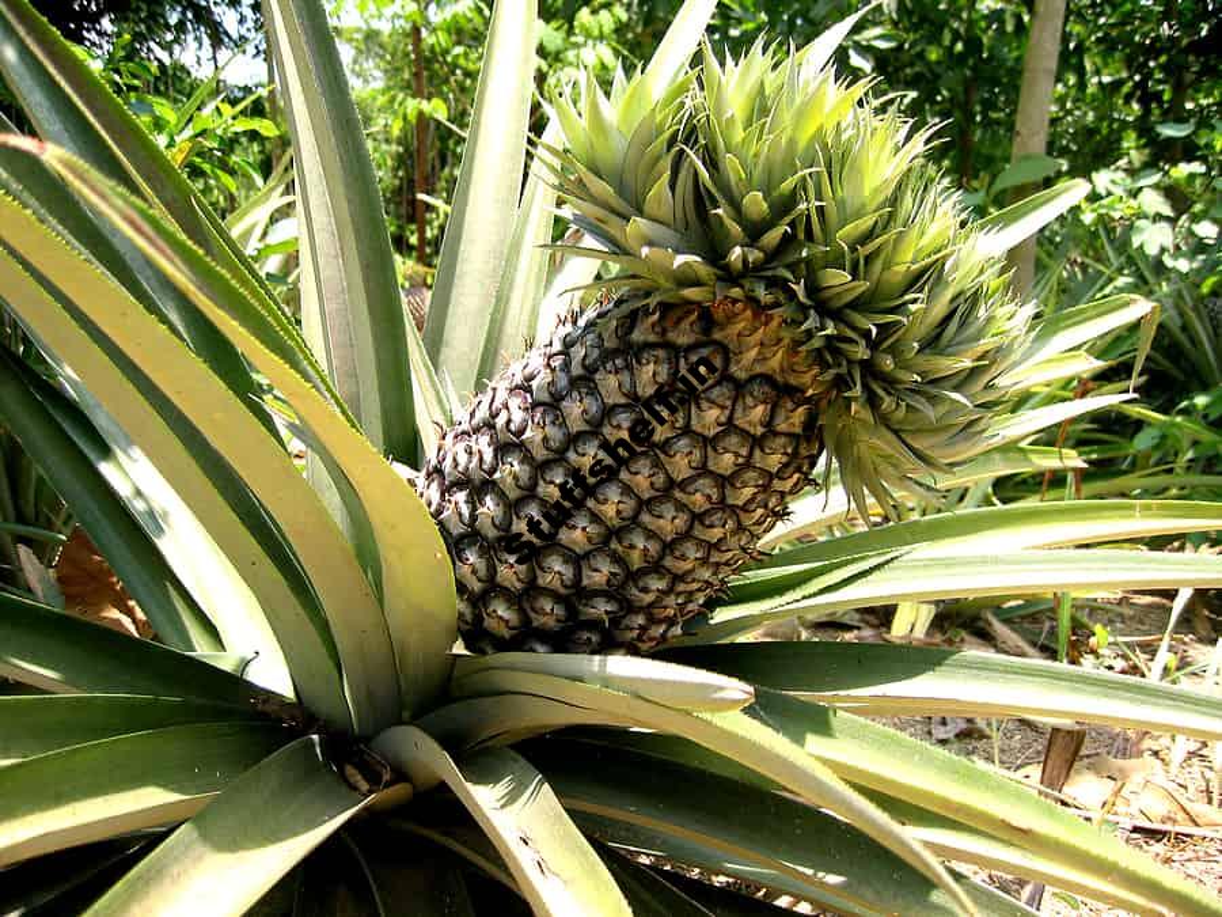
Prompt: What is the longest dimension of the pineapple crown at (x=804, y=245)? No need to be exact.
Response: about 23 centimeters

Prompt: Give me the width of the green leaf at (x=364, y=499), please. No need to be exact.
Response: about 5 centimeters

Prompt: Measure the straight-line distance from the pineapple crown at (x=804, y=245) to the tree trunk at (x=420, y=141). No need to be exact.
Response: about 195 centimeters

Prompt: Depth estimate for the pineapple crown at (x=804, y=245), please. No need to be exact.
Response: about 57 centimeters

